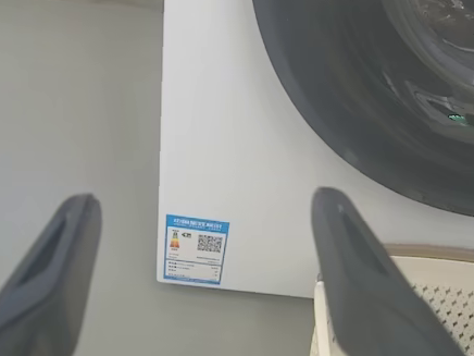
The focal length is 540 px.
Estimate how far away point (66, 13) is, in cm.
106.8
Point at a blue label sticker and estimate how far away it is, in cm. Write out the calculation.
Pixel: (194, 235)
Edge pixels: (163, 246), (223, 253)
Span in the image = √((223 − 163)² + (253 − 246)²) = 60 px
Physical span ≈ 6.2 cm
Distance = focal length × physical span / span in the image = 540 × 6.2 / 60 = 55.8 cm
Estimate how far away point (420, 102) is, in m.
0.415
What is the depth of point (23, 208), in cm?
68.8
